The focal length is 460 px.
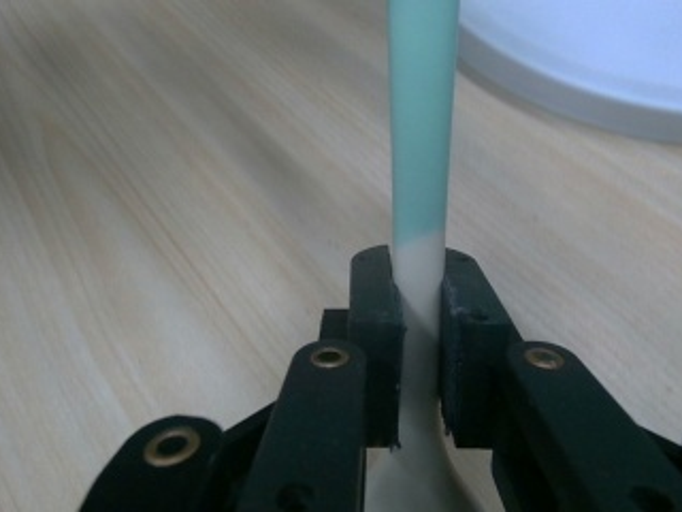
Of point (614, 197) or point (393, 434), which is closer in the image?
point (393, 434)

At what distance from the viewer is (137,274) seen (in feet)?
0.464

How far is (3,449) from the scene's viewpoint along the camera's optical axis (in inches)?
4.85

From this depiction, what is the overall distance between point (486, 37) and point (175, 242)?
0.121 m

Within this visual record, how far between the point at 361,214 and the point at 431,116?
80mm

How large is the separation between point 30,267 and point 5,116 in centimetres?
7.2

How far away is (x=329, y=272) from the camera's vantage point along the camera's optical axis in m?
0.133

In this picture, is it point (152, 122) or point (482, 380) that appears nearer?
point (482, 380)

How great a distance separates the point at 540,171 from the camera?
0.454 ft

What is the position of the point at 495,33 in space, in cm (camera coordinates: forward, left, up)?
(15.2, -5.2, 7.5)

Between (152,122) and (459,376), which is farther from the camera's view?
(152,122)

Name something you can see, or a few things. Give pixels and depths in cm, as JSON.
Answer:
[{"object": "teal handle", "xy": [420, 129], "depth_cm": 6.2}]

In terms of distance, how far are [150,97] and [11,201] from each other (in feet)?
0.193

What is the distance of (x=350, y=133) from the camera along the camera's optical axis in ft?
0.509

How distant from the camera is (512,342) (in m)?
0.071

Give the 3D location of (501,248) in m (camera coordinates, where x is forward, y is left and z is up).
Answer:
(0.129, -0.046, 0.002)

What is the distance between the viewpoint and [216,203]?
5.87 inches

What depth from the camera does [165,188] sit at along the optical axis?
0.155 metres
